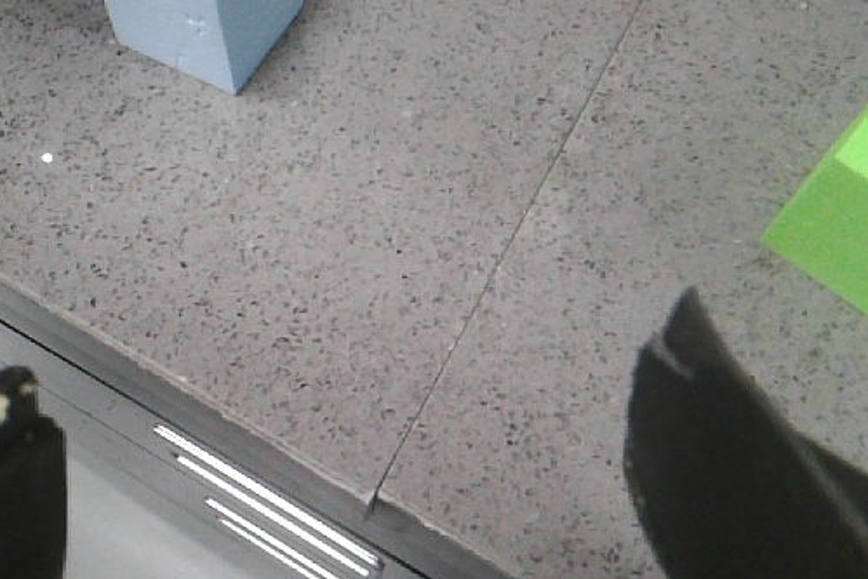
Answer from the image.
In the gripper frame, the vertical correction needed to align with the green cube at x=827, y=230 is 4.6cm down.
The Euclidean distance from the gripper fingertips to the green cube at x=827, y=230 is 24.6cm.
